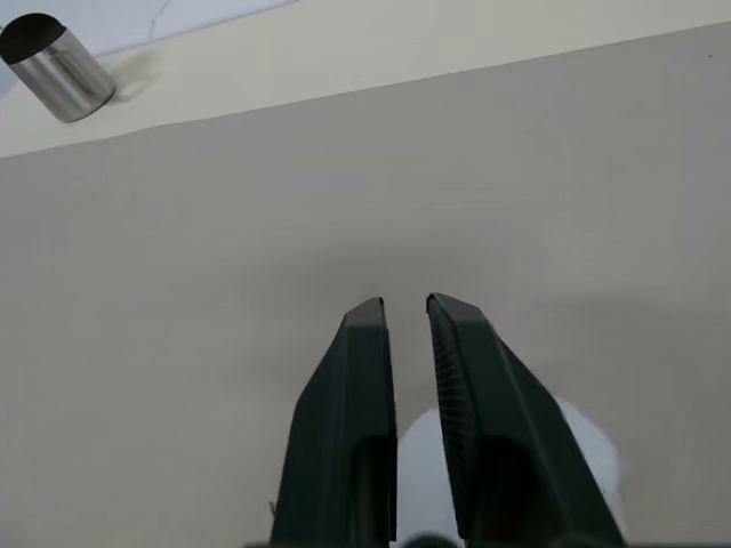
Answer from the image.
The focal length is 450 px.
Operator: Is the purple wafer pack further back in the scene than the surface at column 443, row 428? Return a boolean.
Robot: I can't spot any purple wafer pack.
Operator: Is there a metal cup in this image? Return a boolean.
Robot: True
